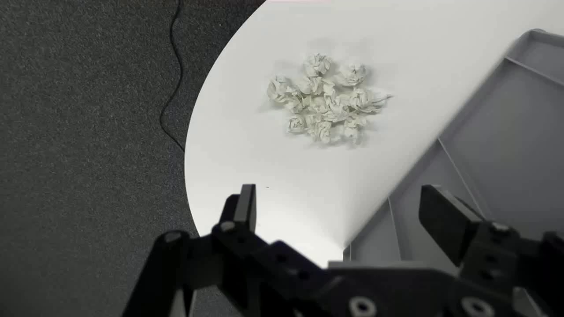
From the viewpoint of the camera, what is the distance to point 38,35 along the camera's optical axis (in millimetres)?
1515

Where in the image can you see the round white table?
(238,132)

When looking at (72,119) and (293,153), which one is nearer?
(293,153)

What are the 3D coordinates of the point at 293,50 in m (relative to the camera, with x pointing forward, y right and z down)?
(0.568, 0.030, -0.203)

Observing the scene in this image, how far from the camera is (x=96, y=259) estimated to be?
239.4 centimetres

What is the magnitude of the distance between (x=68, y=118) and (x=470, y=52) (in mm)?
1962

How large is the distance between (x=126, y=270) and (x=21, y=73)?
5.098 ft

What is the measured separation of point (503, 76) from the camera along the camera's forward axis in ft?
1.60

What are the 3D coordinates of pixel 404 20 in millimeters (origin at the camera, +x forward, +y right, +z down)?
(506, 213, -231)

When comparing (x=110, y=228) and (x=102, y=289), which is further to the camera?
(x=102, y=289)

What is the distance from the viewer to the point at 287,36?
1.831 feet

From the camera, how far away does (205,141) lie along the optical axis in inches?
28.03

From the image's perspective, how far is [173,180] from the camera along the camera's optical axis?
5.932ft

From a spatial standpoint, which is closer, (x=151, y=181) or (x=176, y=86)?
(x=176, y=86)

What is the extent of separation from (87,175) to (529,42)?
2.21 meters

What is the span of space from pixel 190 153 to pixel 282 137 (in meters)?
0.24

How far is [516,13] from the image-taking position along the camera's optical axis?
469 millimetres

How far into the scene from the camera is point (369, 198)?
69.0cm
